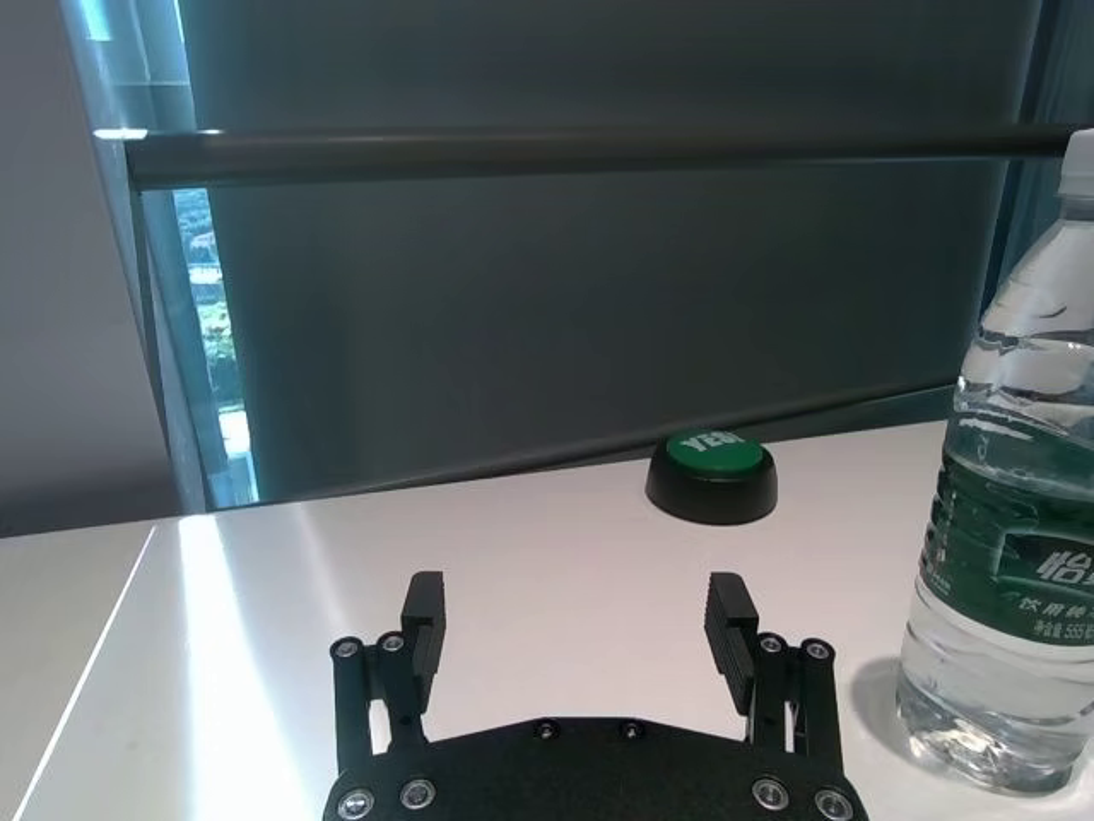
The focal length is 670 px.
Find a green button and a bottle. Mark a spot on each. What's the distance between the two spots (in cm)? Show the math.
Green button: pixel (715, 452), depth ≈ 44.3 cm
Bottle: pixel (997, 657), depth ≈ 23.3 cm
Offset in the image plane ≈ 7.4 cm
Depth offset = 44.3 − 23.3 = 21.0 cm
Total distance = √(offset in the image plane² + depth offset²) = √(7.4² + 21.0²) = 22.3 cm
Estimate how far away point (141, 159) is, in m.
0.539
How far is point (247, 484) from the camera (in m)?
0.956
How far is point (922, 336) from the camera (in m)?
1.325
